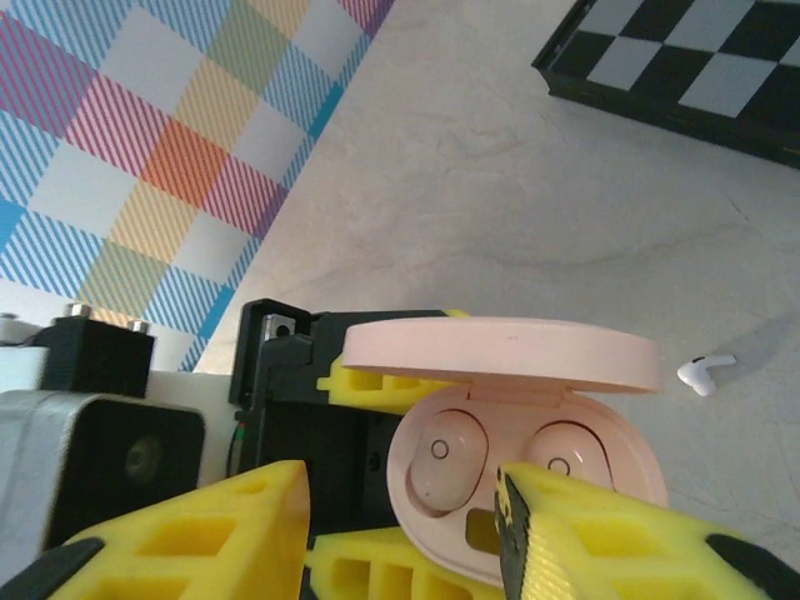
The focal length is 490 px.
[request] Horizontally speaking, is the white earbud at (693,374) between the pink earbud at (445,469) and the right edge of the image?
[reply] yes
[request] If I put my fingers on the left side of the white earbud at (693,374), from the camera's view, are they between the white earbud at (693,374) and the pink earbud at (445,469)?
[reply] yes
